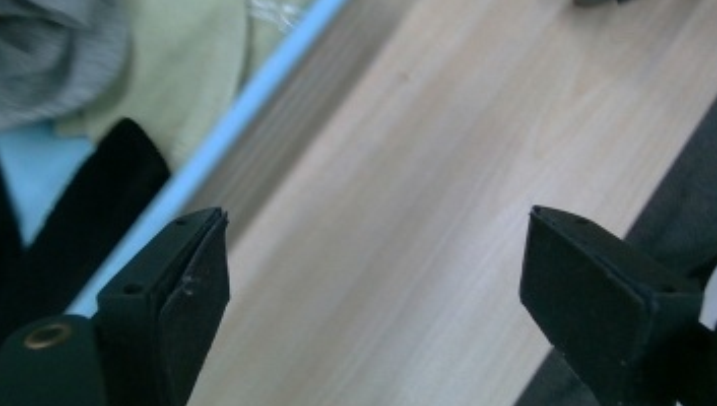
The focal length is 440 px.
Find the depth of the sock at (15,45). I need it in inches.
6 in
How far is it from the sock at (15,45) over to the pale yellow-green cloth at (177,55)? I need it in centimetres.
6 cm
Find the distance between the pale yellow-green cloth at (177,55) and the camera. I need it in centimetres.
18 cm
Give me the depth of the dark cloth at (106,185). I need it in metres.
0.17 m
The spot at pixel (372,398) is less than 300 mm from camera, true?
Yes
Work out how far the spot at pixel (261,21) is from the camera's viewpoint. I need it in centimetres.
17 cm
